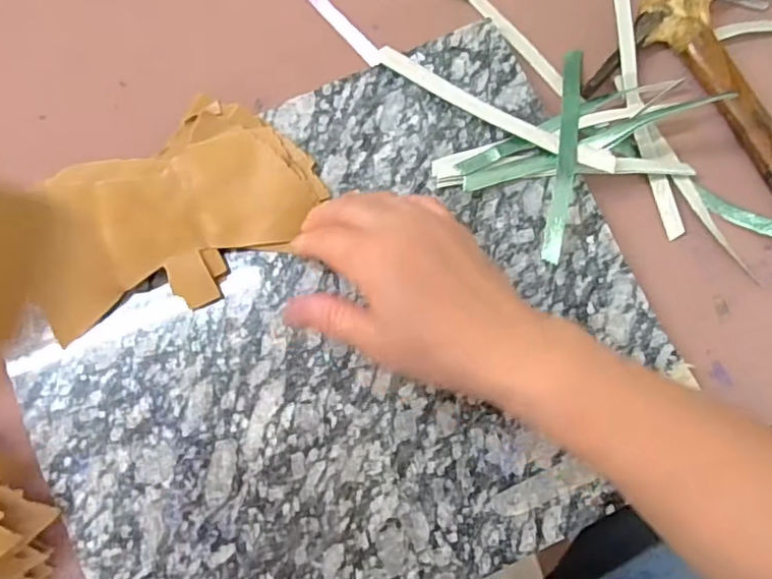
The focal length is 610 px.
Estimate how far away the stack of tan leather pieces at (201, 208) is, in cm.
35.1
